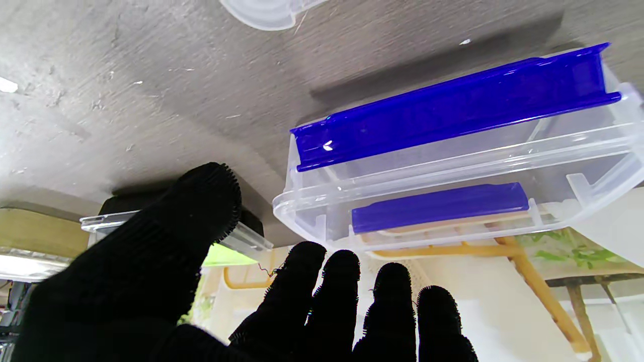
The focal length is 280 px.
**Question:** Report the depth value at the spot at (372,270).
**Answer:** 15.7 inches

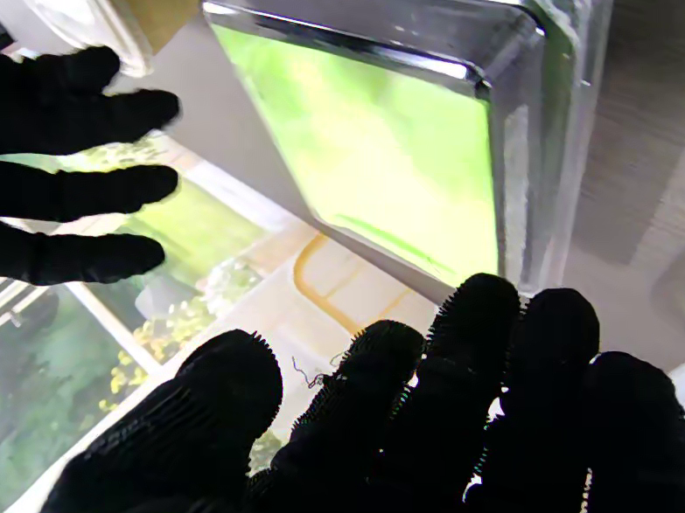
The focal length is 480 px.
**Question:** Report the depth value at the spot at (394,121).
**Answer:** 6.5 inches

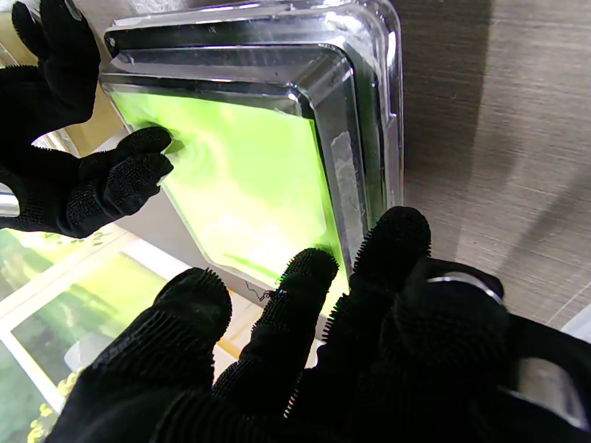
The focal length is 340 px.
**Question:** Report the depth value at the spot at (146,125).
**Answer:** 6.4 inches

